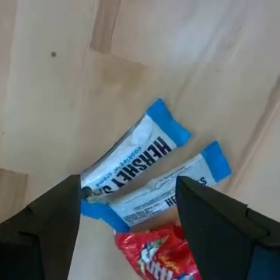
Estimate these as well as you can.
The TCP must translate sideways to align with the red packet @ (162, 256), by 3.0 centimetres to the right.
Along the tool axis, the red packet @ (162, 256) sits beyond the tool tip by 4.8 centimetres.
